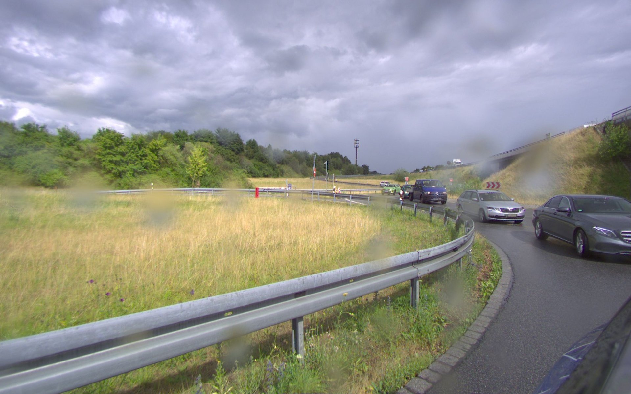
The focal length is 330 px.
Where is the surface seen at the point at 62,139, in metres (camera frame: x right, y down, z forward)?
(-35.99, -7.48, 47.12)

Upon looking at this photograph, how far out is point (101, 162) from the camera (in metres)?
49.3

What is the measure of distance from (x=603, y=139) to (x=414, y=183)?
1355 cm

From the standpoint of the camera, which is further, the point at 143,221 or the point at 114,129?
the point at 114,129

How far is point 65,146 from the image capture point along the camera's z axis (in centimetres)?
4732

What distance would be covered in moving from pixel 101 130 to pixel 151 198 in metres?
34.1

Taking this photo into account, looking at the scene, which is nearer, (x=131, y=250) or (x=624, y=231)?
(x=624, y=231)

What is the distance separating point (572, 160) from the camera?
85.9ft

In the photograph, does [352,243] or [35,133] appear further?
[35,133]

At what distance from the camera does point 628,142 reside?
23272mm

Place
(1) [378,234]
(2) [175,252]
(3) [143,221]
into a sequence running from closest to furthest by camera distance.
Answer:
1. (2) [175,252]
2. (1) [378,234]
3. (3) [143,221]

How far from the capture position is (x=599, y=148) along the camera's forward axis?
25601 mm

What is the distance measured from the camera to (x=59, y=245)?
11.3 meters

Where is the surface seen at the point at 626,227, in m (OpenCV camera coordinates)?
(6.76, 0.71, 7.01)

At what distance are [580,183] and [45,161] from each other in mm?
61195

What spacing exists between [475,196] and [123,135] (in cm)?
4940

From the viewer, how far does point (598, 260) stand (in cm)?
727

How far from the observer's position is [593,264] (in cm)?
684

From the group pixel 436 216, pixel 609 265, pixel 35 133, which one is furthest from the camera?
pixel 35 133

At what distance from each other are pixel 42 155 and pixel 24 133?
303 inches

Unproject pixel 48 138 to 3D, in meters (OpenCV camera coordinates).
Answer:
(-40.15, -8.07, 49.85)

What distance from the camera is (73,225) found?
1587cm

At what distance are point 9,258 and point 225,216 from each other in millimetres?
9707
